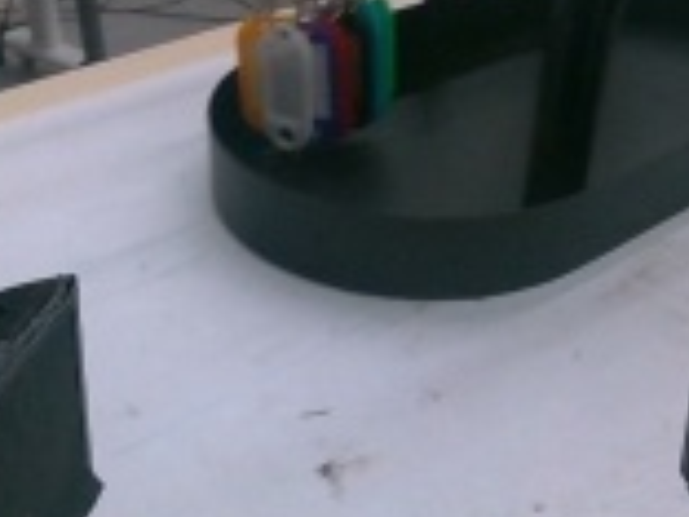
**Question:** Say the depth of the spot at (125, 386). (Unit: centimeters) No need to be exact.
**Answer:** Somewhere near 26 centimeters.

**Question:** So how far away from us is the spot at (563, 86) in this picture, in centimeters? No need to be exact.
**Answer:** It's about 31 centimeters away.

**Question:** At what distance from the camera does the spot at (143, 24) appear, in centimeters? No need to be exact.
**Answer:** That's 229 centimeters.

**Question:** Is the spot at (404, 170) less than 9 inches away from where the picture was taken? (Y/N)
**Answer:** N

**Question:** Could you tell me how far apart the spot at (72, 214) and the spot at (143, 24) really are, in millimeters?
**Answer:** That's roughly 2052 millimeters.

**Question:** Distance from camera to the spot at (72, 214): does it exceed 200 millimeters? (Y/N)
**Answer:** Y

